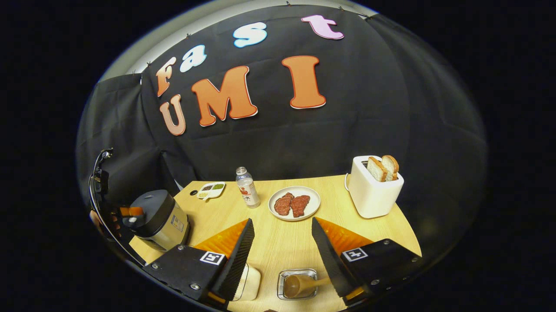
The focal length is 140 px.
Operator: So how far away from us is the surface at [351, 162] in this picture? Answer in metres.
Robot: It's roughly 0.673 metres from the lens.
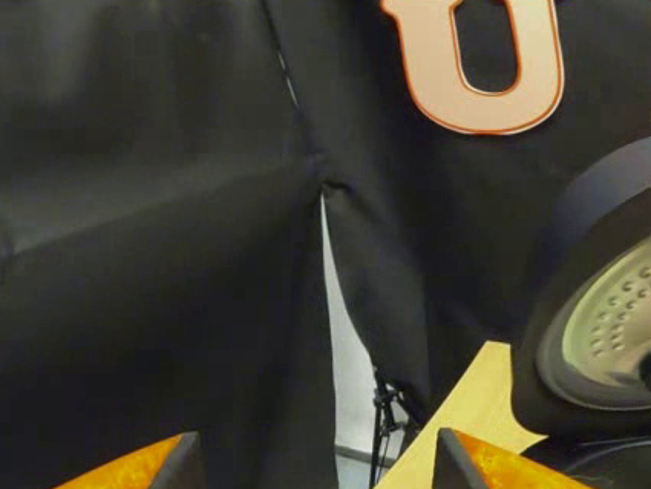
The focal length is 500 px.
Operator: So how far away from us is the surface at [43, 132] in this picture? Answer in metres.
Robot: It's roughly 0.534 metres from the lens.
